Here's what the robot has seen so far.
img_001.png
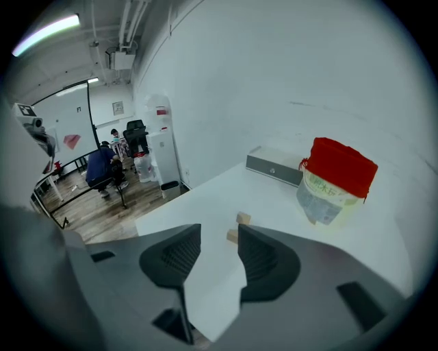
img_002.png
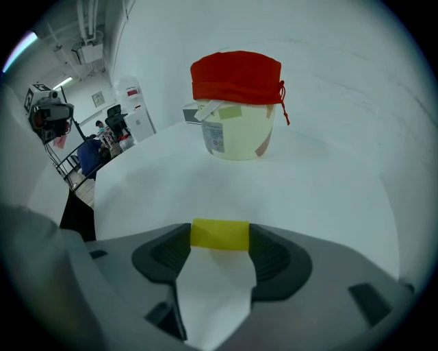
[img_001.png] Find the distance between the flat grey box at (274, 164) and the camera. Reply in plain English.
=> From the lens, the flat grey box at (274, 164) is about 35.5 cm away.
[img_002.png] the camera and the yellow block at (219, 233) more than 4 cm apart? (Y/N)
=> Y.
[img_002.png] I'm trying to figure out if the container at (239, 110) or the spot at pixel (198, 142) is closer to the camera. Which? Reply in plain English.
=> Measured from the camera, the closer of the container at (239, 110) and the spot at pixel (198, 142) is the container at (239, 110).
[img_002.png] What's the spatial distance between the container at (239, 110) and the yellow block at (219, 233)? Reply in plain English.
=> The straight-line distance between the container at (239, 110) and the yellow block at (219, 233) is 17.1 cm.
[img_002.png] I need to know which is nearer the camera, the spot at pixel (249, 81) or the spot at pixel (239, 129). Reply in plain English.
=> Comparing how far the spot at pixel (249, 81) and the spot at pixel (239, 129) are from the camera, the nearer is the spot at pixel (249, 81).
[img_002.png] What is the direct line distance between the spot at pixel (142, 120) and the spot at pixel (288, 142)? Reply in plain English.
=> Measured point to point, the spot at pixel (142, 120) and the spot at pixel (288, 142) are 149.7 cm apart.
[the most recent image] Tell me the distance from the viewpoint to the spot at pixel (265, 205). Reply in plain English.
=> The spot at pixel (265, 205) has a depth from the camera of 14.0 cm.
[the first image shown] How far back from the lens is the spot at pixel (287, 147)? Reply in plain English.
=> The camera sees the spot at pixel (287, 147) at a depth of 41.2 cm.
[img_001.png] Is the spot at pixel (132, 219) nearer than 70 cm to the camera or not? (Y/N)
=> N.
